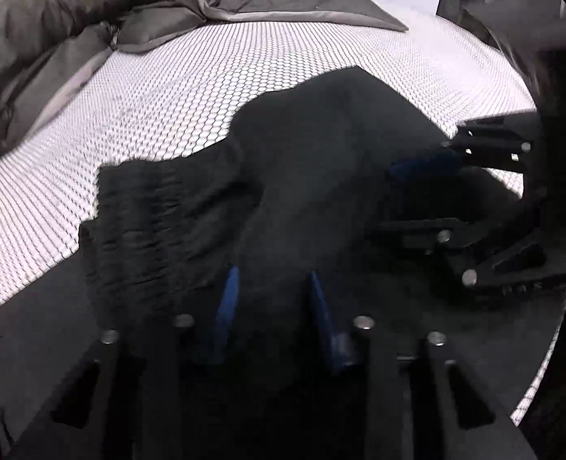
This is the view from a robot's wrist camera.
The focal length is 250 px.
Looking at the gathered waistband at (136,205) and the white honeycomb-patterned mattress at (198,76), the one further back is the white honeycomb-patterned mattress.
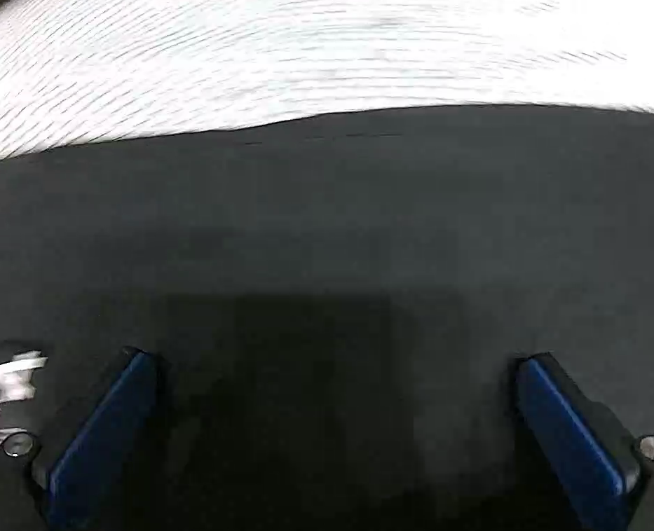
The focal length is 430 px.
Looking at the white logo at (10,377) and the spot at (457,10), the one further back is the spot at (457,10).
